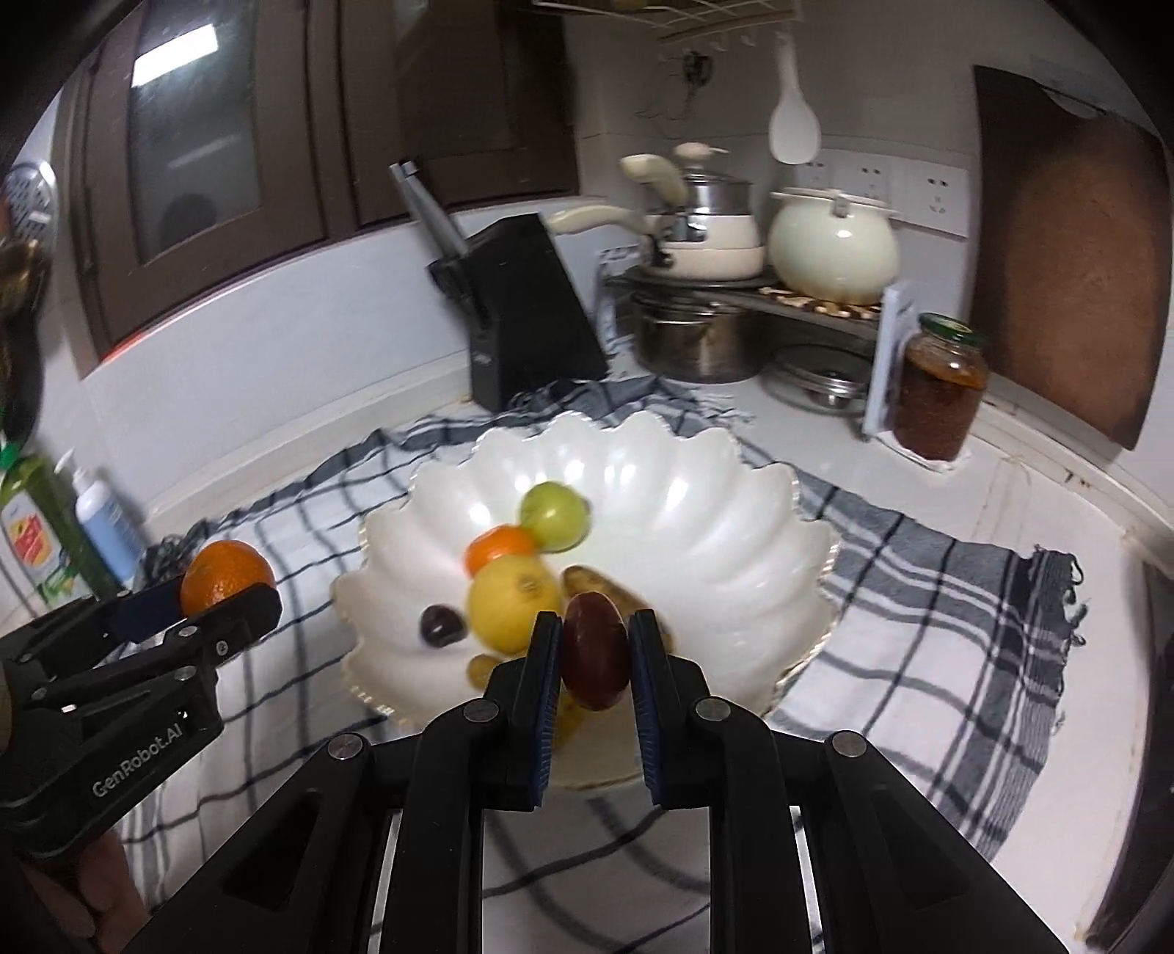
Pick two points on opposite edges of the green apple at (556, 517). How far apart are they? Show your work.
Real size ≈ 5.0 cm
Opposite edges: (533, 486), (577, 544)
Apparent size = sqrt((577 - 533)^2 + (544 - 486)^2) = 73 px
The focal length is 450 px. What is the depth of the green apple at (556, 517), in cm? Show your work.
Distance from the camera = focal length * real size / apparent size = 450 * 5.0 / 73 = 30.8 cm
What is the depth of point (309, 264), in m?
0.391
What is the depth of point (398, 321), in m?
0.497
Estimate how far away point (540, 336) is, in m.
0.498
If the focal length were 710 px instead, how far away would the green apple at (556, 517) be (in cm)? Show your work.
Distance from the camera = focal length * real size / apparent size = 710 * 5.0 / 73 = 48.6 cm
